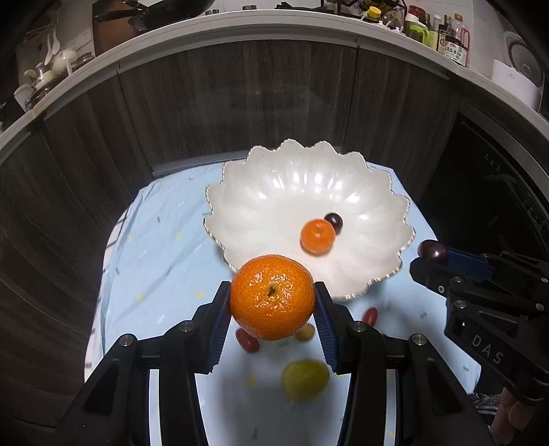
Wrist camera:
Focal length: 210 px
Is the spot at 183,275 more than 500 mm from where the picture was taken? Answer: no
Please determine how far apart the large orange mandarin seen at 271,297 and the white scalloped bowl seen at 274,192 are. Report lengths in millimeters. No need to be exact. Answer: 282
Length of the straight line joining the green fruit seen at 304,378 and the light blue cloth seen at 154,240 in millimeters? No need to be exact. Answer: 292
Is the camera closer to the large orange mandarin seen at 271,297 than to the light blue cloth seen at 154,240? Answer: yes
